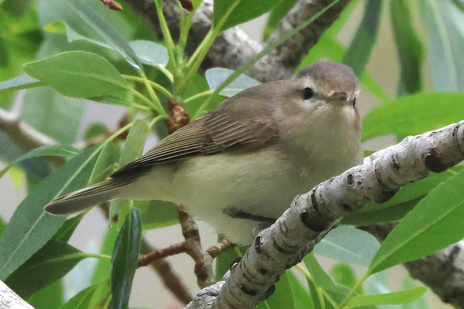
How far is the small bird from me, looking through this camera?
Options: 0.36 m | 0.25 m
0.25 m
Between the point at (179, 176) and the point at (447, 69), how much farther out is the latter?
Options: 0.02 m | 0.07 m | 0.11 m | 0.04 m
0.07 m
Estimate how far from the lens the point at (45, 109) is.
Options: 0.35 m | 0.50 m | 0.71 m
0.35 m
What depth would a depth sensor at the camera report for the point at (251, 157)?
Options: 0.25 m | 0.05 m | 0.11 m | 0.53 m
0.25 m
How long would a straight line from the small bird @ (246, 153) to the point at (447, 69) be?
Options: 0.03 m | 0.05 m | 0.08 m | 0.12 m
0.12 m
Now find how far the point at (251, 157) is from the point at (45, 109).
Options: 0.14 m | 0.10 m
0.14 m
